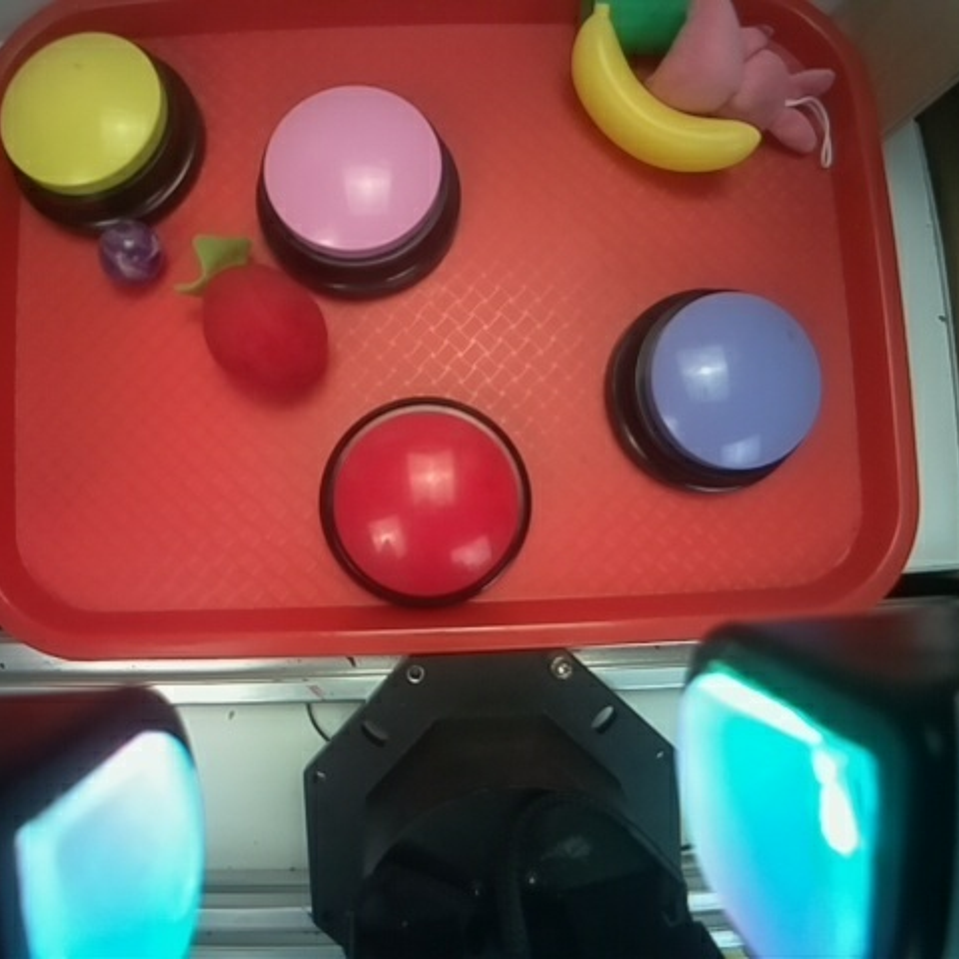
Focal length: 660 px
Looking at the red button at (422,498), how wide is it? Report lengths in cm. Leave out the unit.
7.8

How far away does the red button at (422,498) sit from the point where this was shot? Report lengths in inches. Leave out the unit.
9.5

